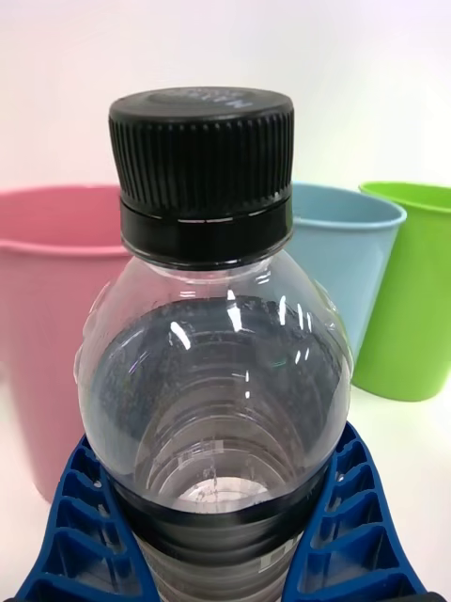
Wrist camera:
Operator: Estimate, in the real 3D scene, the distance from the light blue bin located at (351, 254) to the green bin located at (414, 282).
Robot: The light blue bin located at (351, 254) and the green bin located at (414, 282) are 137 mm apart.
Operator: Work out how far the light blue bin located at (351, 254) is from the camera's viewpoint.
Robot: The light blue bin located at (351, 254) sits 271 mm from the camera.
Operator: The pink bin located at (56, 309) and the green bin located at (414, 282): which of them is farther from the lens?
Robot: Of the pair the pink bin located at (56, 309) and the green bin located at (414, 282), the one farther out is the green bin.
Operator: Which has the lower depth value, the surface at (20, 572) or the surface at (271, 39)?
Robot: Measured from the camera, the closer of the surface at (20, 572) and the surface at (271, 39) is the surface at (20, 572).
